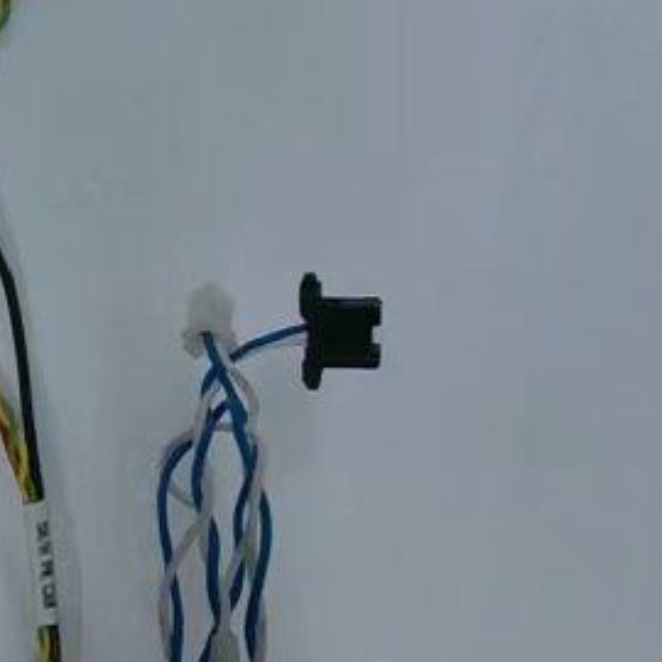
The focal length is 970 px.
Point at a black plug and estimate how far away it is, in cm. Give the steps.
Location: (334, 334)
Edge pixels: (310, 332), (373, 332)
Size in pixels = 373 - 310 = 63 px
True size ≈ 1.1 cm
Distance from the camera = focal length · true size / size in pixels = 970 · 1.1 / 63 = 16.9 cm
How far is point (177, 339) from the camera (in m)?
0.165
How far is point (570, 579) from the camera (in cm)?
17.4
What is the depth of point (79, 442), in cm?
17.3
